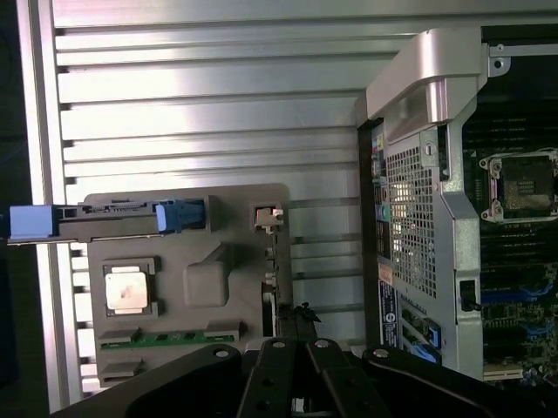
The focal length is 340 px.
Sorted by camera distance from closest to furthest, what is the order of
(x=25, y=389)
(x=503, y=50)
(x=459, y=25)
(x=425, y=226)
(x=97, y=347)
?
(x=503, y=50)
(x=425, y=226)
(x=97, y=347)
(x=459, y=25)
(x=25, y=389)

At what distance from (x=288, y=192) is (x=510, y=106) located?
25.2 cm

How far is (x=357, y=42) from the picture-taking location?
374mm

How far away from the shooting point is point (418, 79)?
21.9 centimetres

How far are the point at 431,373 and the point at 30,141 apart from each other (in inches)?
16.91

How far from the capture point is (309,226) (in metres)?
0.382

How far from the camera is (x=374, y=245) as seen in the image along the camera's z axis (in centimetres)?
36.6

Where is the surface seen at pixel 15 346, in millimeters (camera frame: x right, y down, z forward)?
(-951, 482, 1227)

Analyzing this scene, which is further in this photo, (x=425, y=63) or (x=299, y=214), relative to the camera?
(x=299, y=214)

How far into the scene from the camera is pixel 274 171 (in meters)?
0.378

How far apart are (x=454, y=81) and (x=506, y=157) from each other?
202 mm

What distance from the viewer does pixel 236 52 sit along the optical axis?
0.372 m

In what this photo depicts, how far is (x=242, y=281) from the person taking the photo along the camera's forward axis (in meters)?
0.375

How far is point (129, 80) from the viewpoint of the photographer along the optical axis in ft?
1.212

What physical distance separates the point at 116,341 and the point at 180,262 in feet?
0.330

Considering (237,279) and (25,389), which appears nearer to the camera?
(237,279)

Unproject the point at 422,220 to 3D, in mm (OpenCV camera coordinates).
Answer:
(108, 6, 257)

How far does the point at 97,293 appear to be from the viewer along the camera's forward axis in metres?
0.364

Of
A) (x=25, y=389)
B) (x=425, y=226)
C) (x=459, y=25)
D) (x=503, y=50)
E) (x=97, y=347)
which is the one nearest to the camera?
(x=503, y=50)

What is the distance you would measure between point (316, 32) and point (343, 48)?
0.109ft

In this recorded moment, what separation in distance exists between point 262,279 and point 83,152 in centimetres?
23.9

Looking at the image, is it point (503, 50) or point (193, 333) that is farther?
point (193, 333)

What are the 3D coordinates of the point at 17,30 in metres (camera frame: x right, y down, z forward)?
(-0.287, -0.200, 0.374)
